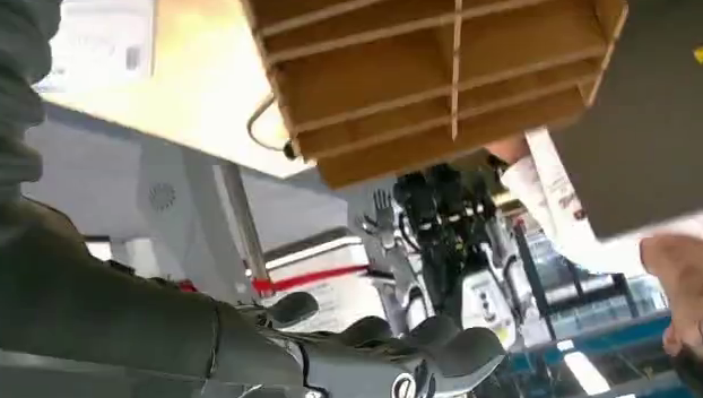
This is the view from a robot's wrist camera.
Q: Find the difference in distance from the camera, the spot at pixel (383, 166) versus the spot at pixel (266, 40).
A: 3.5 inches behind.
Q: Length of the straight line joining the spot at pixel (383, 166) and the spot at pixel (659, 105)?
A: About 11.3 inches.
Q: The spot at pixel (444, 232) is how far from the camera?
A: Depth: 92.4 inches.
